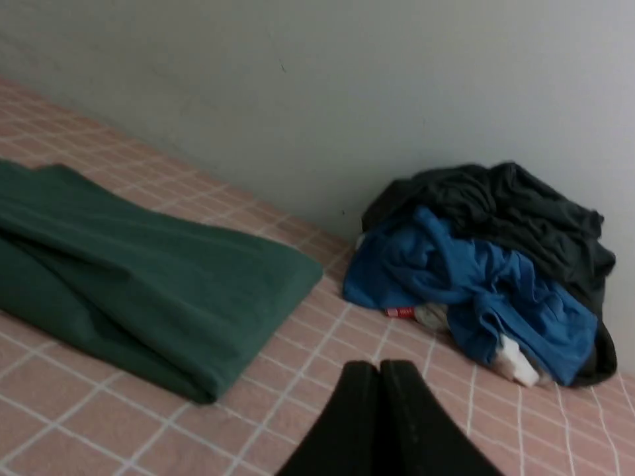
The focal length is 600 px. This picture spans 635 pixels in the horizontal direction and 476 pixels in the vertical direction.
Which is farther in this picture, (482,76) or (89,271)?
(482,76)

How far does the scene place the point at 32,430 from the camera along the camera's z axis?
1.070 feet

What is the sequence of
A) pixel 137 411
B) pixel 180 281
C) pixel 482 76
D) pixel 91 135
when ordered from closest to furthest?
pixel 137 411, pixel 180 281, pixel 482 76, pixel 91 135

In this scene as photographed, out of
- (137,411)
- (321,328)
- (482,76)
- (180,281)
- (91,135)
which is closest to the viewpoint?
(137,411)

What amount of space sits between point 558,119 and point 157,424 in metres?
0.554

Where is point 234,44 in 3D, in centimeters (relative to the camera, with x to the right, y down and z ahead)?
(-10.7, -25.2, 80.0)

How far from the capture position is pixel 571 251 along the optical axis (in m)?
0.640

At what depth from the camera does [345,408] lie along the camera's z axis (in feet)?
0.306

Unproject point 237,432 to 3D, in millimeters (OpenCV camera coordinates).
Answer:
(-50, 123, 382)

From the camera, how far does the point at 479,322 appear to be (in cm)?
59.2

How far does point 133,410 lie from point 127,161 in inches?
19.20

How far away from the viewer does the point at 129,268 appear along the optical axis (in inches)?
16.63

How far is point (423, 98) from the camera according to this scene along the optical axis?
0.733m

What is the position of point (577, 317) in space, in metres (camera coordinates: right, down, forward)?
(0.274, 0.084, 0.617)

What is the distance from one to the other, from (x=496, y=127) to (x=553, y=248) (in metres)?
0.171

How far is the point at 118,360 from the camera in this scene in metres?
0.396

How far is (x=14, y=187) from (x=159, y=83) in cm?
37.8

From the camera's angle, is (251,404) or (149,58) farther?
(149,58)

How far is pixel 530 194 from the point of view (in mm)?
649

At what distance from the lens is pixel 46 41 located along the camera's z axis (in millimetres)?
900

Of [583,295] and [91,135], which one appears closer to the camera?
[583,295]

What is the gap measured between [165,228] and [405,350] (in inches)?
9.90

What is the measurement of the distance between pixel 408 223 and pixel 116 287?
33.1 centimetres
